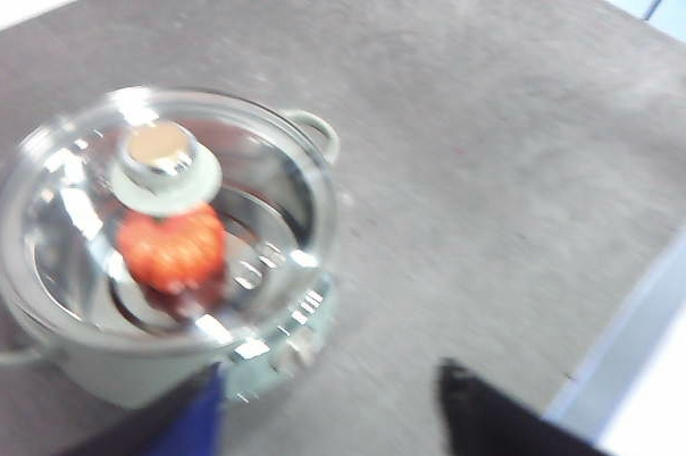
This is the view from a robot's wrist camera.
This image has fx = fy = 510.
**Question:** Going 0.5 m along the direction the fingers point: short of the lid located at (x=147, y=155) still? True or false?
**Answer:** False.

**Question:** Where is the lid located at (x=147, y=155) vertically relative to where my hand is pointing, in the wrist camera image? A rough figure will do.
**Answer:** A correction of 0.03 m up.

